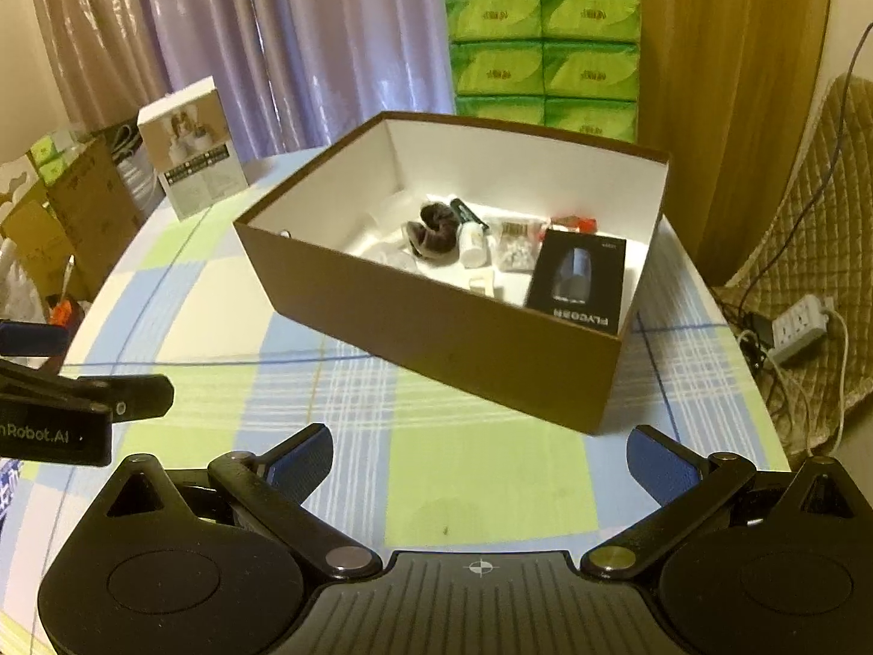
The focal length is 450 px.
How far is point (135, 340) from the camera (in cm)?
41.7
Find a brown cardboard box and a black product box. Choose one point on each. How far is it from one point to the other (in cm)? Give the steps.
Brown cardboard box: pixel (546, 366), depth ≈ 28.3 cm
Black product box: pixel (576, 280), depth ≈ 36.7 cm
Difference in the image plane ≈ 7.3 cm
Depth difference = 36.7 - 28.3 = 8.4 cm
Total distance = √(difference in the image plane² + depth difference²) = √(7.3² + 8.4²) = 11.1 cm
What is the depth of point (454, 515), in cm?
28.7
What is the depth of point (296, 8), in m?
1.058
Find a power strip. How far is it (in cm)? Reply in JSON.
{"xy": [800, 325], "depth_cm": 61.7}
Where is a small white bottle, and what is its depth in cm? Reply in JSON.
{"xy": [473, 247], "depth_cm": 43.6}
